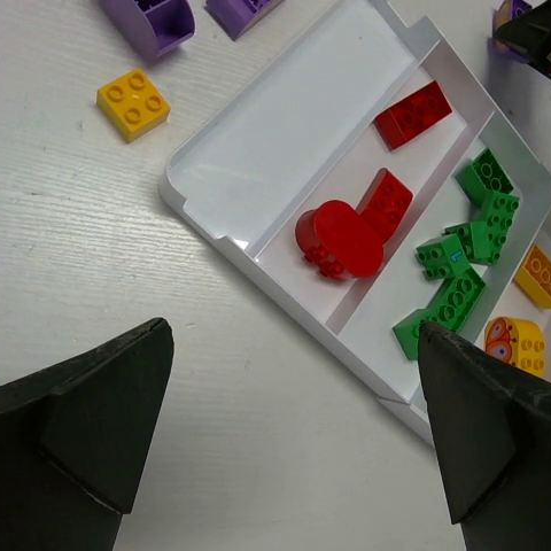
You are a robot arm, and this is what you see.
- In a horizontally flipped copy of this image, which side of the yellow lego near (132, 103) would the red curved lego near (336, 240) be on, left or right?
= left
- Suppose the image is a map with north at the top. Is the red curved lego near (336, 240) north of the yellow lego near (132, 103)?
= no
- Which direction, right or left, is a sideways-moving arm going if it passes over the red curved lego near (336, 240) before the green lego near (441, 255)?
= right
- Would 'it's to the left of the yellow lego near (132, 103)' be a correct hint for locating the green lego near (441, 255) in this photo?
= no
